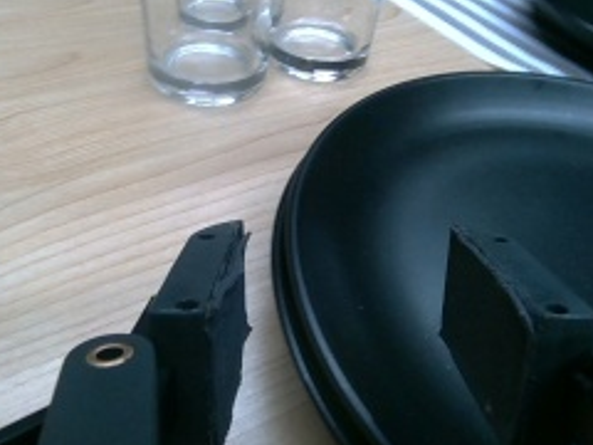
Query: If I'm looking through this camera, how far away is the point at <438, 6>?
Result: Estimated at 37.5 centimetres.
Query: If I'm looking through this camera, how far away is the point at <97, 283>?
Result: Estimated at 17.1 centimetres.
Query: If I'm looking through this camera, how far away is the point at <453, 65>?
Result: Estimated at 31.2 centimetres.
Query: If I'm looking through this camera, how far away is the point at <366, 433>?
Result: Estimated at 10.7 centimetres.
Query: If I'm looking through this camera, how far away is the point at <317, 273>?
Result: Estimated at 13.8 centimetres.
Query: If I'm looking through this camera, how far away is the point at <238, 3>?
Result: Estimated at 22.1 centimetres.
